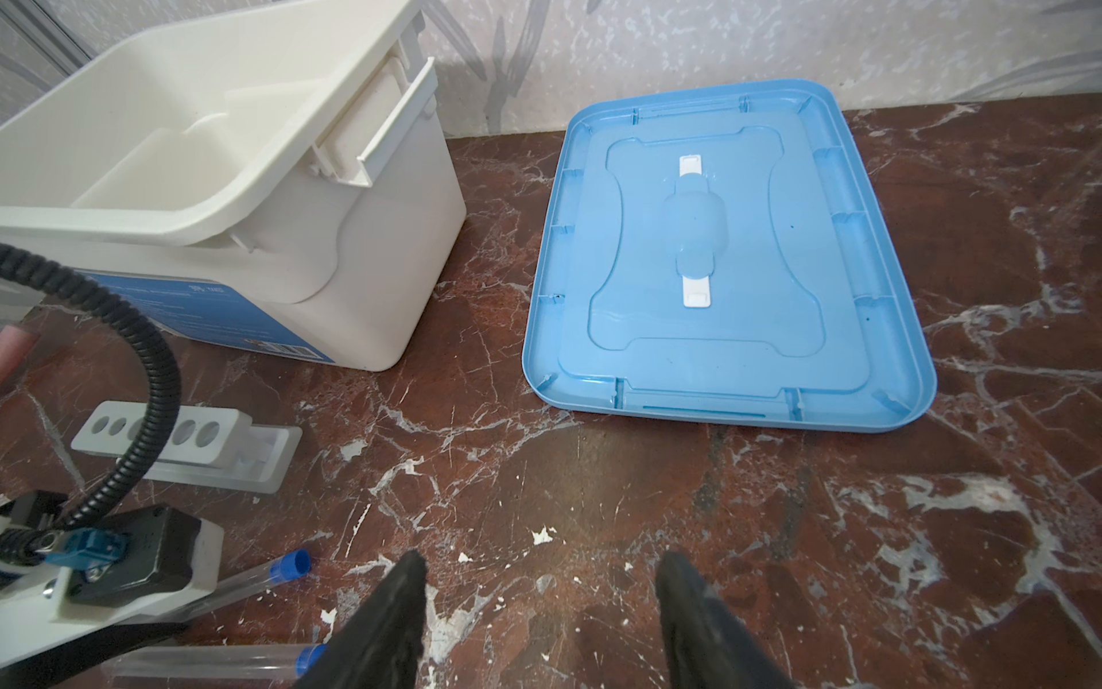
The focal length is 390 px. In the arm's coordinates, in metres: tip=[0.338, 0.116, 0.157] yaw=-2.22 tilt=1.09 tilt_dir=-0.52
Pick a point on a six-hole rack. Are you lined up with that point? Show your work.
Six-hole rack: at (233, 426)
Going straight down, the gripper lands at: (593, 603)
Gap right in the image ≈ -0.233 m
Gap up in the image ≈ 0.098 m
Image right, in the arm's axes = (cos(yaw), sin(yaw)) = (cos(-2.22), sin(-2.22)) = (-0.605, -0.797)
Image up, in the arm's axes = (-sin(yaw), cos(yaw)) = (0.797, -0.605)
Move = gap right × image right + gap up × image up = -0.233 × (-0.605, -0.797) + 0.098 × (0.797, -0.605) = (0.219, 0.126) m
Goal = tip + move = (0.338, 0.116) + (0.219, 0.126) = (0.557, 0.242) m
Distance to move = √(0.219² + 0.126²) = 0.253 m
Lined up (within 0.02 m)? 0.253 ≥ 0.02, so no
